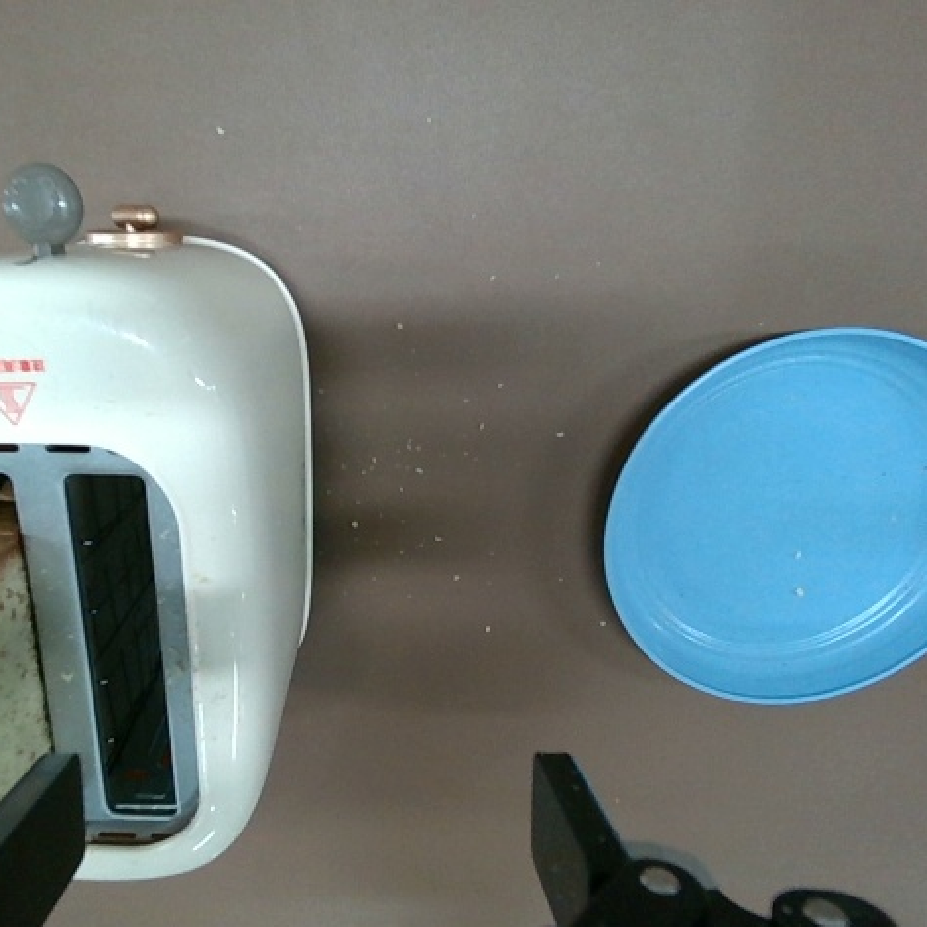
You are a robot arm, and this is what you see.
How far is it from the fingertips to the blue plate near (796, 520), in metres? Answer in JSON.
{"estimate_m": 0.329}
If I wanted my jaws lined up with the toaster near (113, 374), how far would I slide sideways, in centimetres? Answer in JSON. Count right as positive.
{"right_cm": -5.9}
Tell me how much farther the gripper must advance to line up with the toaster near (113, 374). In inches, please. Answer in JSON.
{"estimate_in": 2.3}
